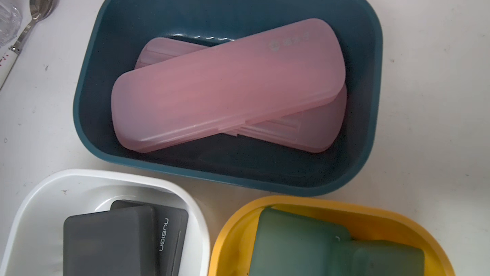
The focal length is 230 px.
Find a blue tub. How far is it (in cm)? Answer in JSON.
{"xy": [207, 9], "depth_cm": 24.1}
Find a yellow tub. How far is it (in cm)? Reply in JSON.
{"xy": [371, 223], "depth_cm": 16.8}
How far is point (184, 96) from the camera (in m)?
0.213
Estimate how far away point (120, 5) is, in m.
0.210
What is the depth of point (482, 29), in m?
0.235
